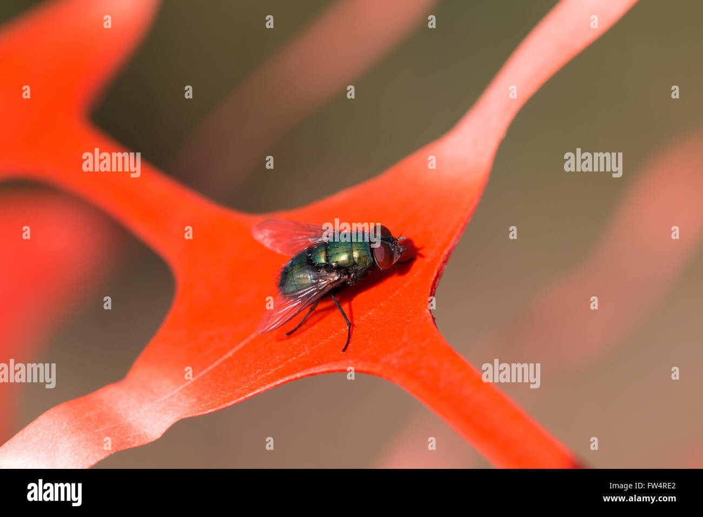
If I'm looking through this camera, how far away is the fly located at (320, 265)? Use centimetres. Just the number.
4.9
